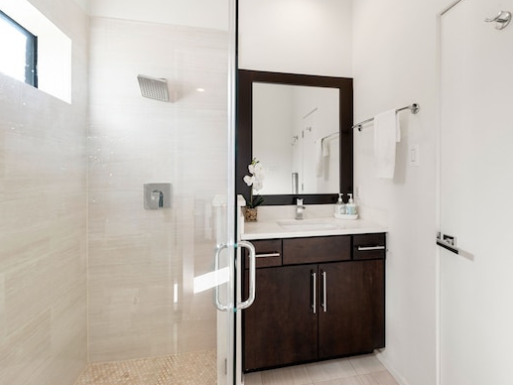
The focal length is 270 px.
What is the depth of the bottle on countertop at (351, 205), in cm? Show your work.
Endpoints: (350, 193), (352, 215)
Physical size ≈ 16.9 cm
Size in pixels = sqrt((352 - 350)^2 + (215 - 193)^2) = 22 px
Distance = focal length * physical size / size in pixels = 270 * 16.9 / 22 = 207.4 cm
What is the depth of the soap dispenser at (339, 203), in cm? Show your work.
Endpoints: (340, 193), (340, 215)
Physical size ≈ 17.6 cm
Size in pixels = 215 - 193 = 22 px
Distance = focal length * physical size / size in pixels = 270 * 17.6 / 22 = 216.0 cm
